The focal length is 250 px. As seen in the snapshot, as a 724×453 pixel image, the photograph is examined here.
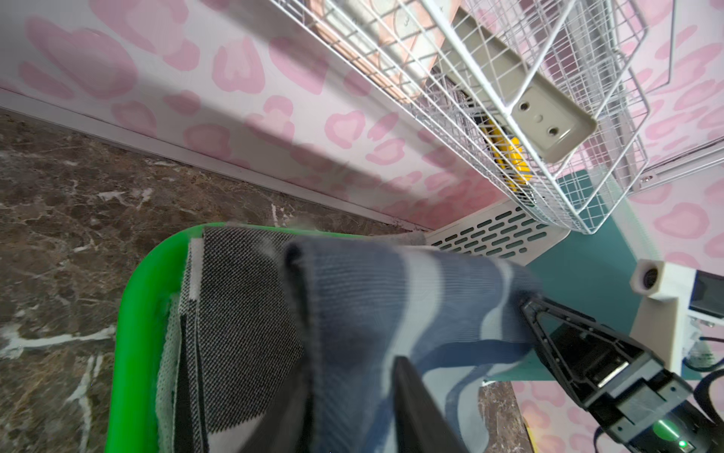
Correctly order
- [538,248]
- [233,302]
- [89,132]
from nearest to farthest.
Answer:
[233,302] → [89,132] → [538,248]

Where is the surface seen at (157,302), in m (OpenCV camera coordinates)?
(-0.135, 0.049, 0.174)

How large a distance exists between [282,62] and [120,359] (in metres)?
0.259

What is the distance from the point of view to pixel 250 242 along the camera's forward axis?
192 millimetres

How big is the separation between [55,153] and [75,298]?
0.454 ft

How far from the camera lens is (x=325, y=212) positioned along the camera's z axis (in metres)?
0.442

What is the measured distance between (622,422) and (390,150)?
0.344 meters

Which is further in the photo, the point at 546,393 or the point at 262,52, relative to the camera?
the point at 546,393

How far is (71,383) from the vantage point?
0.196 m

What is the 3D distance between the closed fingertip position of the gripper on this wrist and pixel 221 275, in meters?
0.120

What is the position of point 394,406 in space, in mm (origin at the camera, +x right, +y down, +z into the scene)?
(12, 52, 77)

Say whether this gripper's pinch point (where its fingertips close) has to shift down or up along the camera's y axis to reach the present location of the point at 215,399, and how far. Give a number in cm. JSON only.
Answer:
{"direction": "down", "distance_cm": 4.5}

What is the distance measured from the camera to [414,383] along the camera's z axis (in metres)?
0.077

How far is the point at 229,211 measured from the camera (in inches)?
13.10

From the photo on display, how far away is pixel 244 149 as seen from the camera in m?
0.335

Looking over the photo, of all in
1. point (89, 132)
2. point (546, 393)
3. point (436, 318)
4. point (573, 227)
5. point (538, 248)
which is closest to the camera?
point (436, 318)

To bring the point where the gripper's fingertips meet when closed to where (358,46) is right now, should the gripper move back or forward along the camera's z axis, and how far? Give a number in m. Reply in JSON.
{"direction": "forward", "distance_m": 0.027}

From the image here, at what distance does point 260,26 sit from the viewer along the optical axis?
225 millimetres

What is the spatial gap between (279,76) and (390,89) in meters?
0.173

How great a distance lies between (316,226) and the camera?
41.6 cm

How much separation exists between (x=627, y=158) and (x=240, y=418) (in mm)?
688

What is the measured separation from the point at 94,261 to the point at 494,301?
1.167ft

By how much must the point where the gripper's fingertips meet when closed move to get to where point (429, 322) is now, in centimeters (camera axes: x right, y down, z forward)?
(4.2, 0.1, 4.8)

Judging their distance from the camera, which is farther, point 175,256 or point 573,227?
point 573,227

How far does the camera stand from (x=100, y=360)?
0.210 m

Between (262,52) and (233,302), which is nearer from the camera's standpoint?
(233,302)

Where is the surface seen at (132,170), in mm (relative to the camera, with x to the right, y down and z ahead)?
(-248, -58, 282)
